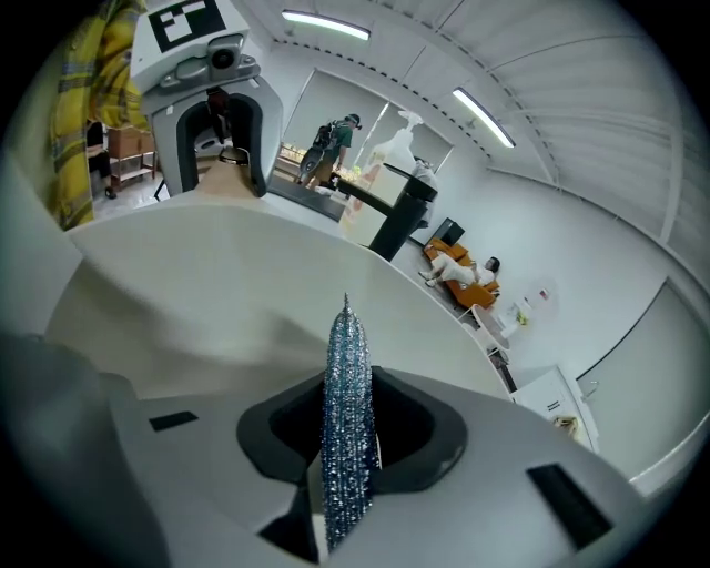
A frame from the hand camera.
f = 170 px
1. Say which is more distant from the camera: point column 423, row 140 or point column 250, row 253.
point column 423, row 140
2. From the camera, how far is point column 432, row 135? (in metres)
2.68 metres
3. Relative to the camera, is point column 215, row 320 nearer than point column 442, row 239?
yes
